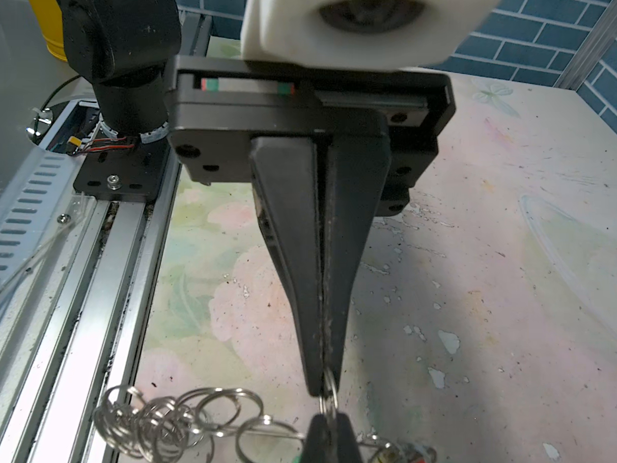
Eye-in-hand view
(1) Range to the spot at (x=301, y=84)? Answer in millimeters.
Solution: 114 mm
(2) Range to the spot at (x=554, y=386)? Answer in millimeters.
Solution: 284 mm
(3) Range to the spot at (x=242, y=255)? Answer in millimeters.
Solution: 319 mm
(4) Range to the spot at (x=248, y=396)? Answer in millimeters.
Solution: 247 mm
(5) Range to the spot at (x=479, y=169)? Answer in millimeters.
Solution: 457 mm
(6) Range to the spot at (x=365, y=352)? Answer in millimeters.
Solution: 278 mm
